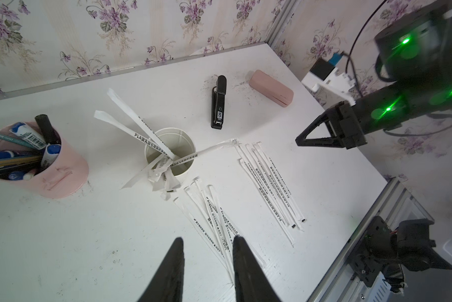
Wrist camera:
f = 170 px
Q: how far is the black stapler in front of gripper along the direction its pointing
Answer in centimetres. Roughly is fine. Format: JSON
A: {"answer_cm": 43}
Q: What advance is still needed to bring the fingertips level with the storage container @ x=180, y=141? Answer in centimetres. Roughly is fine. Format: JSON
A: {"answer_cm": 26}
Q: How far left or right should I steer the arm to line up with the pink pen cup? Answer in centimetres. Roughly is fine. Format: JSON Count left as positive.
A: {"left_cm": 25}
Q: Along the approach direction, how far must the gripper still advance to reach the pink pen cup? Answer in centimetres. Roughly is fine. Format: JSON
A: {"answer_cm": 17}
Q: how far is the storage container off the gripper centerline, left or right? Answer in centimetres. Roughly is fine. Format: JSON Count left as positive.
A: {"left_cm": 7}
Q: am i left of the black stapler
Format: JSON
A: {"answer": true}
